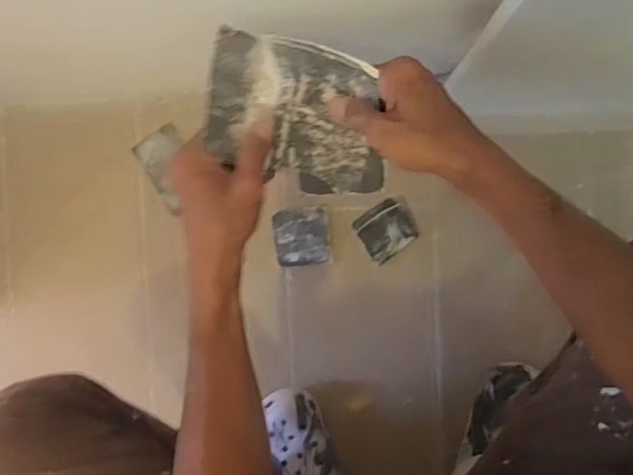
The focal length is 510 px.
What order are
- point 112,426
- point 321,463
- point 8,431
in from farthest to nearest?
point 321,463, point 112,426, point 8,431

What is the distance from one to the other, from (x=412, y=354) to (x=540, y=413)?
26.9cm

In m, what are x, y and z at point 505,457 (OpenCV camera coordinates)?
(0.173, 0.202, 0.471)

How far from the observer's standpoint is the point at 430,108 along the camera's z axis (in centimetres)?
36.7

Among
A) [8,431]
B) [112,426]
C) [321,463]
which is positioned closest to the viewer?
[8,431]

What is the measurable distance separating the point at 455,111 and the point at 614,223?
42.4 cm

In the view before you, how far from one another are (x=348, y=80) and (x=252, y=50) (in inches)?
3.28

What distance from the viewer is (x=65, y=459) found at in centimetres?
39.3

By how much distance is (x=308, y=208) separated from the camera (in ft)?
2.287

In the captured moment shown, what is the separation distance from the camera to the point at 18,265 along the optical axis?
0.748 meters

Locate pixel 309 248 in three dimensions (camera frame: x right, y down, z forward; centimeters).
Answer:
(-1.0, 1.5, 70.3)

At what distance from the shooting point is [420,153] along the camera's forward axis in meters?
0.374

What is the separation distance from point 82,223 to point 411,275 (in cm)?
48.3

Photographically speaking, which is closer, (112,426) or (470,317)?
(112,426)

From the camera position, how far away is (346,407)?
71.1cm

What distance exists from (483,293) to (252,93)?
0.419 metres

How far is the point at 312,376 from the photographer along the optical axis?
71.1 centimetres

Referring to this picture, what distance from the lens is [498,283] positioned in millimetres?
666

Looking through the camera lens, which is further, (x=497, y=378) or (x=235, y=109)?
(x=497, y=378)

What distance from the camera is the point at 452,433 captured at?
0.688 meters

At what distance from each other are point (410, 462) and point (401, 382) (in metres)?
0.105

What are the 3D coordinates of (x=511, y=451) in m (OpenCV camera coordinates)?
(0.177, 0.194, 0.467)
